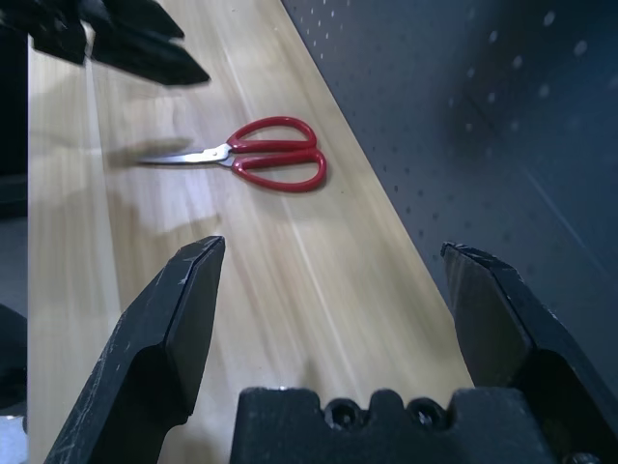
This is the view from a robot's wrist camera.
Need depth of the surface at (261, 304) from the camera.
27.4cm
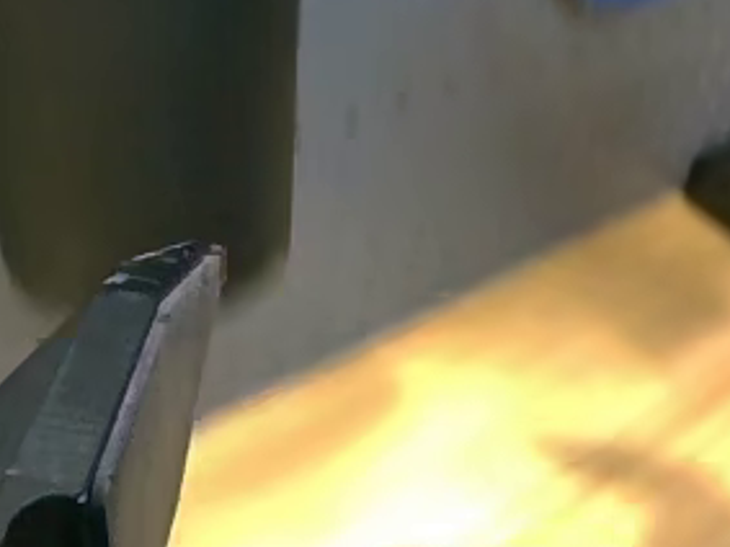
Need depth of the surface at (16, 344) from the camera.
33.6cm
